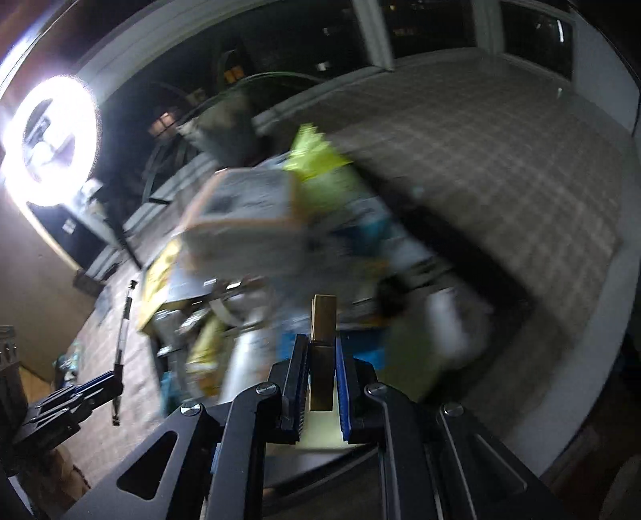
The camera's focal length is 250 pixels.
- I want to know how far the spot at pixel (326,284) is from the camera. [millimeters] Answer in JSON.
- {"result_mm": 163}
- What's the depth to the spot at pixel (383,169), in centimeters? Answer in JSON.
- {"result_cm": 31.8}
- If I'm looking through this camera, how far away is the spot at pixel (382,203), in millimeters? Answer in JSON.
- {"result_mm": 219}
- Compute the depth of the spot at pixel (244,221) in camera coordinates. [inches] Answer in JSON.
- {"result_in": 5.7}
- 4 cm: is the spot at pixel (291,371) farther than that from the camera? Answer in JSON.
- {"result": true}
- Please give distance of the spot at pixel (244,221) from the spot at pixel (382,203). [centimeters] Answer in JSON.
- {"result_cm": 13.3}
